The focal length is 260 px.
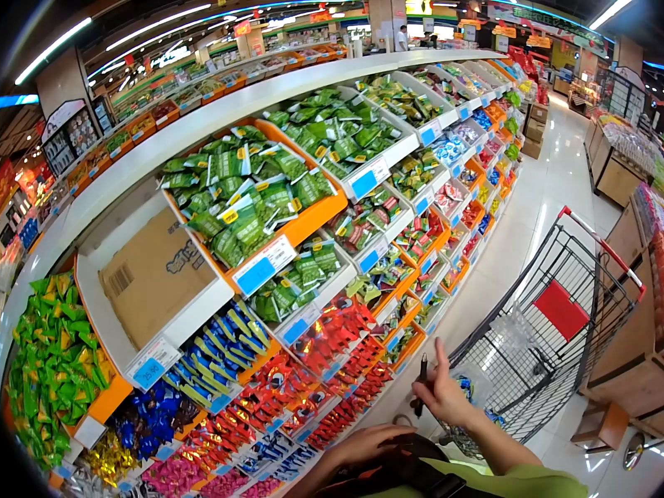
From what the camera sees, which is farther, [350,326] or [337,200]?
[350,326]

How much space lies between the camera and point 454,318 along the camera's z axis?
1.524m

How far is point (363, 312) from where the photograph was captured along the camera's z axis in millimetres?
625

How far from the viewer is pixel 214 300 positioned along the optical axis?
0.297m

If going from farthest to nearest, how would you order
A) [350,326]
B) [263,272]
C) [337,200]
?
[350,326]
[337,200]
[263,272]

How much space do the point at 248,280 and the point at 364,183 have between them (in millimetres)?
232

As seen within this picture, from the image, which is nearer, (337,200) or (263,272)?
(263,272)

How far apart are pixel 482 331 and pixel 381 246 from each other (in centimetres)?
77.4

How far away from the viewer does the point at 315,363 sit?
0.568 metres

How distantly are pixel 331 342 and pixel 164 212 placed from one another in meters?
0.468

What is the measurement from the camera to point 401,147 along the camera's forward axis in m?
0.438

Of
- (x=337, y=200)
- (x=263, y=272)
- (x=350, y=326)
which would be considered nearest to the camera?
(x=263, y=272)

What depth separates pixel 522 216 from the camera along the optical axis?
6.028 ft

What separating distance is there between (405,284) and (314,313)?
353 mm

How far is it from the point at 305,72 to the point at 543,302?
3.953 feet

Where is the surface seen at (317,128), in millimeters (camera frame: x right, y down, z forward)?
(-28, -212, 414)

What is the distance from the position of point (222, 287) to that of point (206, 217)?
0.296ft

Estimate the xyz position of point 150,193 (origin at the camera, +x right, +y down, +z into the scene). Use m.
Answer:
(-0.332, -0.098, 0.368)

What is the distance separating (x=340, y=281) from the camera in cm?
51.6

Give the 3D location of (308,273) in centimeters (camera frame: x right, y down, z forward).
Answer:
(-4.5, 4.8, 49.0)

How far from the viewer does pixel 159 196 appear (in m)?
0.383

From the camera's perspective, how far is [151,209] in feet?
1.238

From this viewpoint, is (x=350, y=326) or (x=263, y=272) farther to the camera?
(x=350, y=326)
